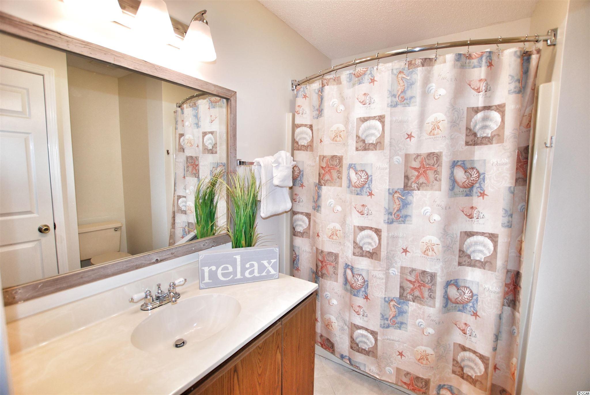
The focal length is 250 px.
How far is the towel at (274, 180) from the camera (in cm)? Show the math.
Endpoints: (274, 154), (282, 213)
Actual size: about 40.1 cm
Apparent size = sqrt((282 - 274)^2 + (213 - 154)^2) = 60 px
Depth = focal length * actual size / apparent size = 250 * 40.1 / 60 = 167.1 cm
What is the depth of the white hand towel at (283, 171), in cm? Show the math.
Endpoints: (285, 151), (279, 186)
Actual size: about 24.3 cm
Apparent size = sqrt((285 - 279)^2 + (186 - 151)^2) = 36 px
Depth = focal length * actual size / apparent size = 250 * 24.3 / 36 = 168.8 cm
